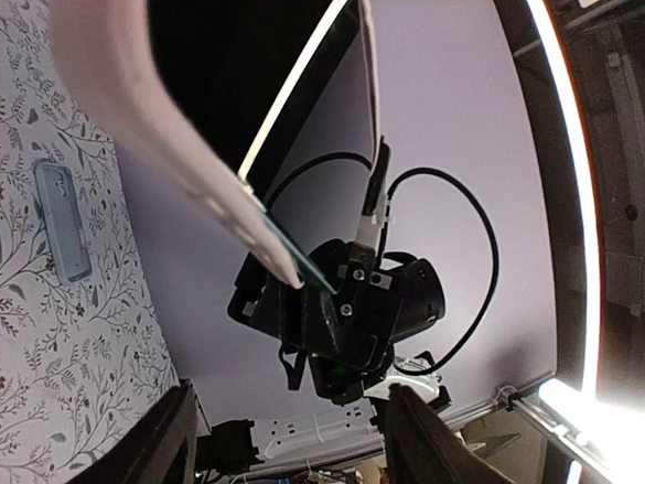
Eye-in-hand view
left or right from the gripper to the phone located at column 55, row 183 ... Left.
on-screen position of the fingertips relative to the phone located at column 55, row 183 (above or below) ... Below.
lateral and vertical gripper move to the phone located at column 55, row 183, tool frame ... 11.2in to the left, 1.9in down.
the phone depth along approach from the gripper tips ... 12.2in.
